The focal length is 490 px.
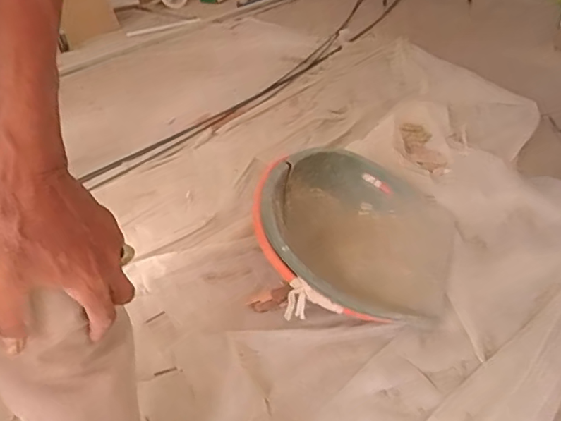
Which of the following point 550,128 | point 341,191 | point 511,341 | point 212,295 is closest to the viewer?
point 511,341

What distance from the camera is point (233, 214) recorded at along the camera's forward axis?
46.84 inches

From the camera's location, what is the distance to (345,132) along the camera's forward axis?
1530 millimetres

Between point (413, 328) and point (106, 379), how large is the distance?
59.7cm

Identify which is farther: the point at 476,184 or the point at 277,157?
the point at 277,157

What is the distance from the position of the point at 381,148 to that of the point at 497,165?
31.6 centimetres

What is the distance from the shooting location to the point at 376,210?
3.745 ft

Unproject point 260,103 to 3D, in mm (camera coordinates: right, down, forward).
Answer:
(-66, -369, 1727)

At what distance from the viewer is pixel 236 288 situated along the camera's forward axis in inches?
40.02

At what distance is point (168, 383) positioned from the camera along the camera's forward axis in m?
0.823

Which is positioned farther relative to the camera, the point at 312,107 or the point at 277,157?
the point at 312,107

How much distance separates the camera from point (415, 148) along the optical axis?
143.4cm

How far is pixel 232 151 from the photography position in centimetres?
150.8

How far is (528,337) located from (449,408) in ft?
0.807

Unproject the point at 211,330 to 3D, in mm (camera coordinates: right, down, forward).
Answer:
(-127, 223, 893)

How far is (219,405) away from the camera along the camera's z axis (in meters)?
0.769

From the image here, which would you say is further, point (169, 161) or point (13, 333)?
point (169, 161)

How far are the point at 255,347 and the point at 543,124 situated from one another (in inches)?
46.87

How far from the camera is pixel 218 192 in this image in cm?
130.6

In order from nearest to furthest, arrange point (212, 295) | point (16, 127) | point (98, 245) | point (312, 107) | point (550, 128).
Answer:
point (16, 127), point (98, 245), point (212, 295), point (550, 128), point (312, 107)

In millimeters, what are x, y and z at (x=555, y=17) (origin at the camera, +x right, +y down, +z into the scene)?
(1239, -864, 2190)

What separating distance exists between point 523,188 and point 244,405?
2.829 ft

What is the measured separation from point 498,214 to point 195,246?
734 mm
